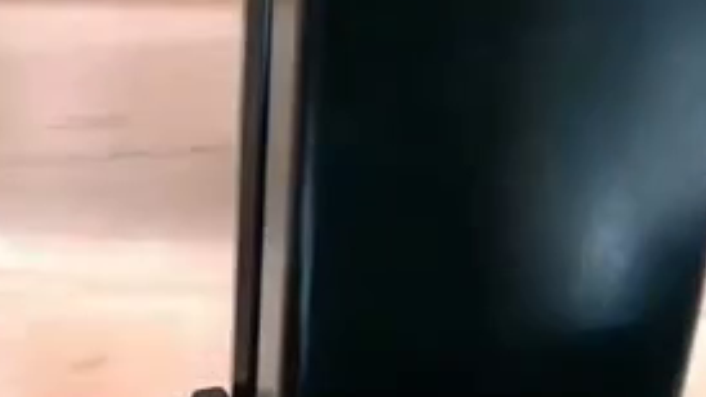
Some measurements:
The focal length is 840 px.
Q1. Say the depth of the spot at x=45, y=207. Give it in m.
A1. Around 0.16 m.

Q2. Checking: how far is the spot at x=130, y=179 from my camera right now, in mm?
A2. Around 161 mm.

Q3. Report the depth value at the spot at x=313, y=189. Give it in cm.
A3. Around 6 cm.

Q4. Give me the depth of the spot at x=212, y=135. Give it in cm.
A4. Around 16 cm.

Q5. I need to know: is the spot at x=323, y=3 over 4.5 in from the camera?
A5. Nope.

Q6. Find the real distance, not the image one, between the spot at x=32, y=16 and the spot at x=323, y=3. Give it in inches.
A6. Around 4 in.

